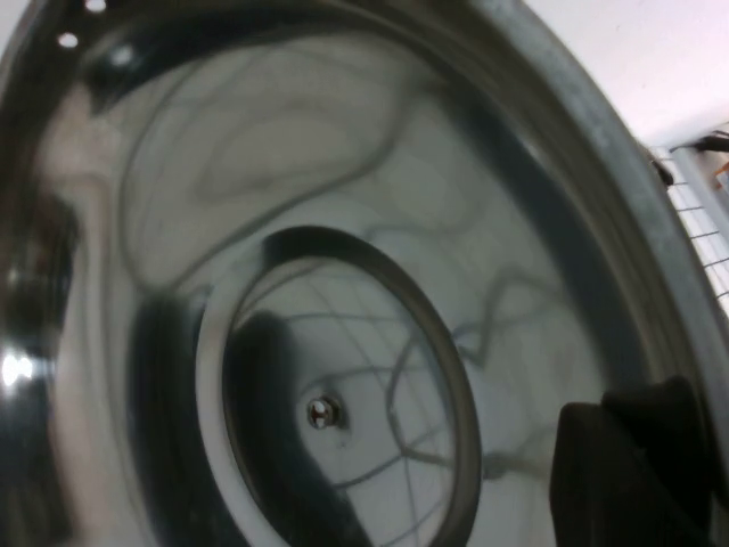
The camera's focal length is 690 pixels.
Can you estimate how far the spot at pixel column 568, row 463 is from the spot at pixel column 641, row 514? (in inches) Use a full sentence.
A straight line from the spot at pixel column 641, row 514 to the spot at pixel column 568, row 463 would be 1.0 inches long.
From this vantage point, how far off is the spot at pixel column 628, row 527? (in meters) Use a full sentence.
The camera sees the spot at pixel column 628, row 527 at a depth of 0.076 meters.
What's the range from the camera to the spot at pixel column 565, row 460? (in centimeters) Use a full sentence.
The depth of the spot at pixel column 565, row 460 is 10.5 centimeters.
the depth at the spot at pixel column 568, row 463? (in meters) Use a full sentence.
The spot at pixel column 568, row 463 is at a depth of 0.103 meters.
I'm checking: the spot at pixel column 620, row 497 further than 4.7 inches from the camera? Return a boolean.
False
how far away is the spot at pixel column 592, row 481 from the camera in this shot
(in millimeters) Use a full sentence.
From where the picture was taken, the spot at pixel column 592, row 481 is about 86 millimeters away.
